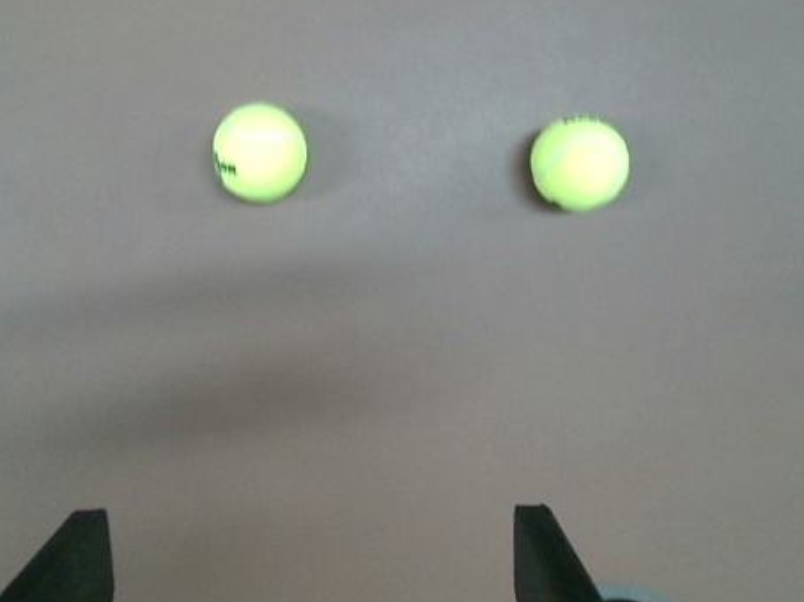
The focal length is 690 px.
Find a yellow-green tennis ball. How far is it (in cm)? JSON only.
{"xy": [257, 142], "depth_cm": 47.6}
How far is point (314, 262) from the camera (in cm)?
53.2
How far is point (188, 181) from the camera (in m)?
0.525
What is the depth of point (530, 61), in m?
0.518
